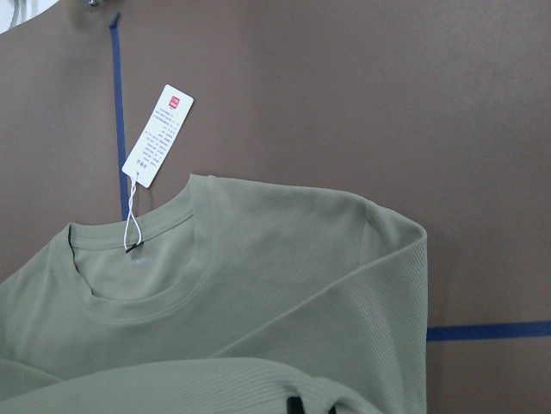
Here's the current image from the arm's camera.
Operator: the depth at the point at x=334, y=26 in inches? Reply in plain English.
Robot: 13.5 inches, roughly.
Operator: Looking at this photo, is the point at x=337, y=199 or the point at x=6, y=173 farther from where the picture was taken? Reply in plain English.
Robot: My answer is the point at x=6, y=173.
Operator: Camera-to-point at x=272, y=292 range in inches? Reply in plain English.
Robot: I'd say 13.1 inches.
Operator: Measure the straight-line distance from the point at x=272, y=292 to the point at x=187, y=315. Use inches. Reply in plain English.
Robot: Around 3.4 inches, point to point.
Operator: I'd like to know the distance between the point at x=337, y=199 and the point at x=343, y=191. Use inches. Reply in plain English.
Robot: Around 0.3 inches.
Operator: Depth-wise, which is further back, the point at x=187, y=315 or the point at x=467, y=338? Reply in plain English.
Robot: The point at x=187, y=315 is more distant.
